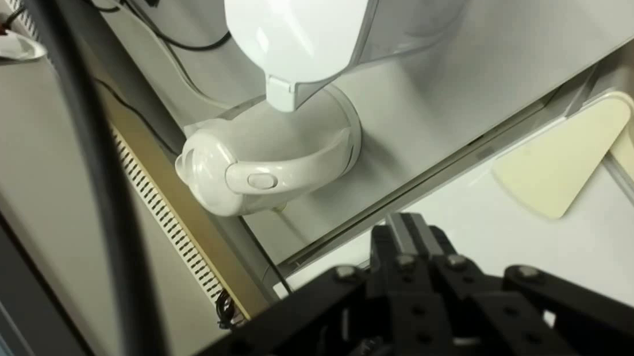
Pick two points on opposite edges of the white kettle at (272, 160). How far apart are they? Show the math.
Real size ≈ 12.9 cm
Opposite edges: (254, 105), (287, 202)
Size in the image = √((287 − 254)² + (202 − 105)²) = 102 px
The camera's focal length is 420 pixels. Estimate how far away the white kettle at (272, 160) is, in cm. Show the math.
Distance = focal length × real size / size in the image = 420 × 12.9 / 102 = 53.1 cm
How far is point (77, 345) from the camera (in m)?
0.63
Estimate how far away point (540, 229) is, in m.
0.42
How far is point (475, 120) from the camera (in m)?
0.56
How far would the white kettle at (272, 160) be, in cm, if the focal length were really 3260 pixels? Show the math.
Distance = focal length × real size / size in the image = 3260 × 12.9 / 102 = 412.3 cm
